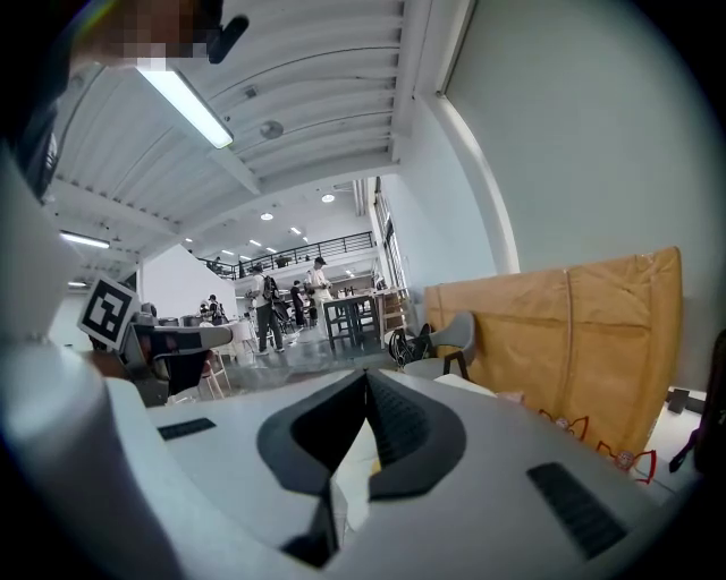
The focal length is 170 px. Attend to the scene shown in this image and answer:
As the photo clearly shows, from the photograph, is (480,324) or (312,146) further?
(312,146)

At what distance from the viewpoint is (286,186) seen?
1971 mm

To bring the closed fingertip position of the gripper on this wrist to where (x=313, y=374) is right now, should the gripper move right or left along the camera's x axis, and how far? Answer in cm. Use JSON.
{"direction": "left", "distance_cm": 62.9}

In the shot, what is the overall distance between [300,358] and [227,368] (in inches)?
52.77

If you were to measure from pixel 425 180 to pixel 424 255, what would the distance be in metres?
0.846

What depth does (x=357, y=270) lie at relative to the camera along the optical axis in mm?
4867

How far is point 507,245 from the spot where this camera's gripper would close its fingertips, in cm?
117.5

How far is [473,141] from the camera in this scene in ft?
2.838

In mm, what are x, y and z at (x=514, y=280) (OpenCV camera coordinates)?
(731, -21, 689)

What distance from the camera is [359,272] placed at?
192.16 inches

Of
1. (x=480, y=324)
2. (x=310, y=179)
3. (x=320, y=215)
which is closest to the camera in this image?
(x=480, y=324)

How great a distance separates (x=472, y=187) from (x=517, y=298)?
2.324 ft

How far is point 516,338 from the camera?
699mm

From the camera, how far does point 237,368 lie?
7.241 feet

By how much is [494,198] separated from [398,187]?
1.722 m

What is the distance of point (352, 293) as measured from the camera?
112.87 inches

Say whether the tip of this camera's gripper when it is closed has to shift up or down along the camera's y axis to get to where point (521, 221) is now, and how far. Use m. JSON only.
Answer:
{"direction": "up", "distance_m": 0.412}

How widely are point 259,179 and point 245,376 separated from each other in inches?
109.81

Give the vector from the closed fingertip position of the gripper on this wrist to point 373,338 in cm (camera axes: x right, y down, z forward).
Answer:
(13.4, 80.8, 256.5)

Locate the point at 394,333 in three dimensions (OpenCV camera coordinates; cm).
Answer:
(30.8, 53.5, 180.9)

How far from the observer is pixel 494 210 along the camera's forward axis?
86.3 centimetres

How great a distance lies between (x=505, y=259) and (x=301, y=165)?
2.471 meters

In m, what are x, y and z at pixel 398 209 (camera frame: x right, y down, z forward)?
(0.529, -1.220, 2.601)

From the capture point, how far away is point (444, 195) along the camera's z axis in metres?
1.217

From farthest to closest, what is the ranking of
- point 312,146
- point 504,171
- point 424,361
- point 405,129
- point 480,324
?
point 312,146 → point 405,129 → point 424,361 → point 480,324 → point 504,171

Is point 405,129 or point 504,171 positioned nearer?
point 504,171

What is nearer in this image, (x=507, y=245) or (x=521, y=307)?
(x=521, y=307)
